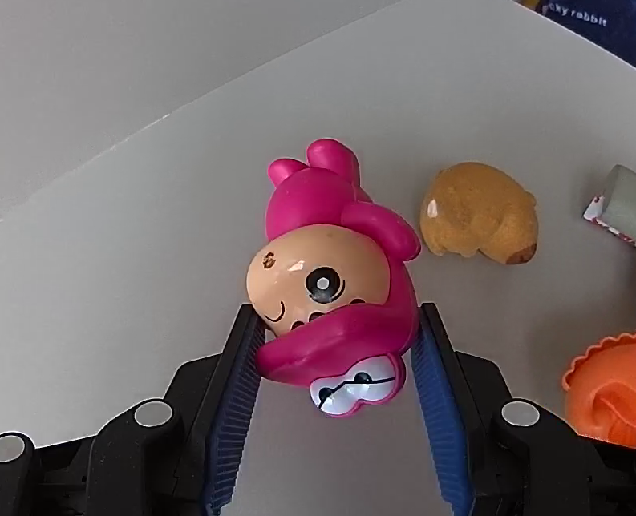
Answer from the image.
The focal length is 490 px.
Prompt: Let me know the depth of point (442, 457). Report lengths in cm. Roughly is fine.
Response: 8 cm

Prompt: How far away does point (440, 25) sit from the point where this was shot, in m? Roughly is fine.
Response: 0.30 m

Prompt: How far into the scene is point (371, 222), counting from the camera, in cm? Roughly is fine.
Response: 11 cm

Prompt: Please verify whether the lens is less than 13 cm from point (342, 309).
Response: Yes

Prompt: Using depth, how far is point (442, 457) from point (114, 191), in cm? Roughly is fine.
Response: 16 cm

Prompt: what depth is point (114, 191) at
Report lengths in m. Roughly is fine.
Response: 0.18 m

